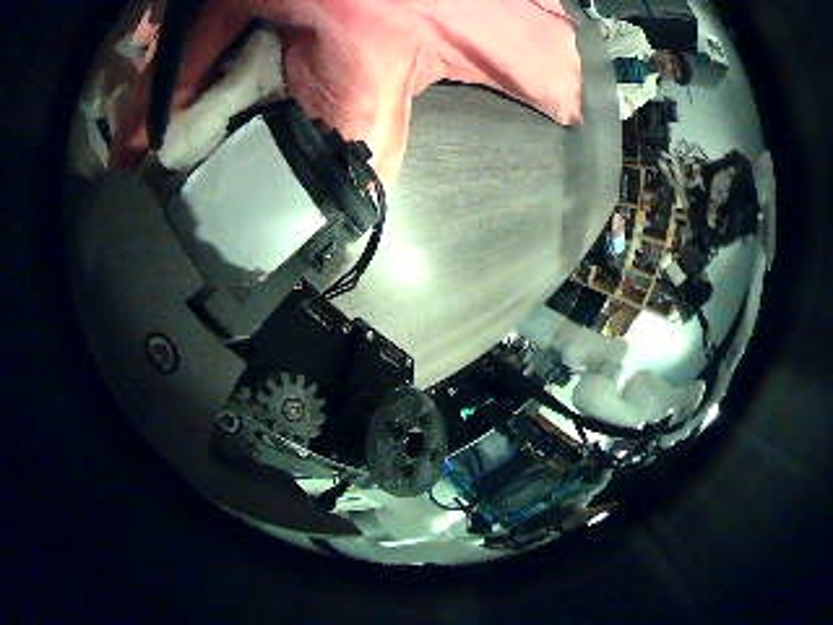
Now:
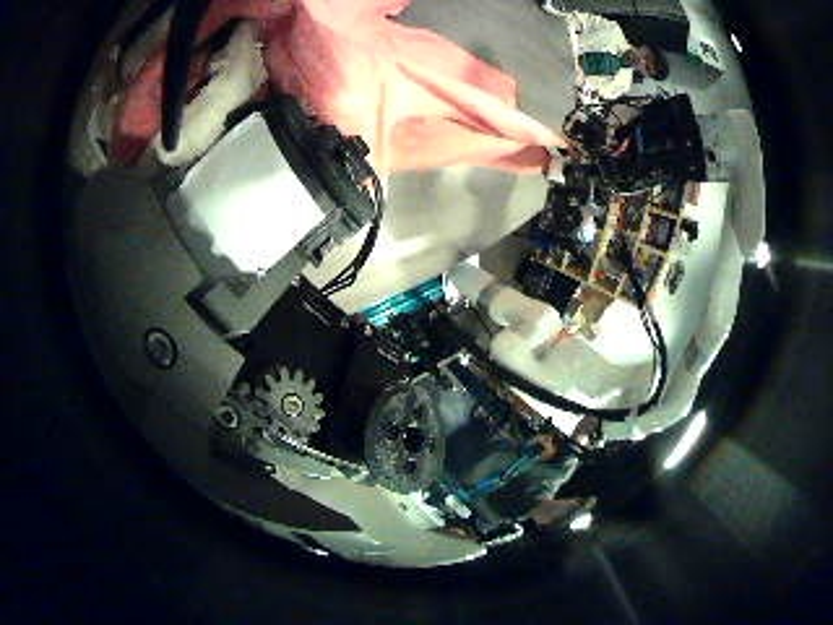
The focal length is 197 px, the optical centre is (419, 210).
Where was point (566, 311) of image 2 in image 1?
[593, 326]
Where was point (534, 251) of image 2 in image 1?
hidden
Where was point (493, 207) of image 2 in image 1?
[572, 239]
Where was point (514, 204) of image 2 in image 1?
[586, 232]
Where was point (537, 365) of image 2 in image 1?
[613, 404]
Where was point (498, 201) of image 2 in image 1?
[576, 232]
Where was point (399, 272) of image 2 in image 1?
[481, 338]
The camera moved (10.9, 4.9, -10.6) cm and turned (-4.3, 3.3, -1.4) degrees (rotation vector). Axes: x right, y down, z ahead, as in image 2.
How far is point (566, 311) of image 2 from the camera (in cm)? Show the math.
Match in image 1: (593, 326)
Lens distortion: too large to triangulate
Estimated depth ≈ 189.4 cm
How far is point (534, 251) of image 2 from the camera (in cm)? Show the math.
Match in image 1: hidden, so can't triangulate
Estimated depth ≈ 235.4 cm
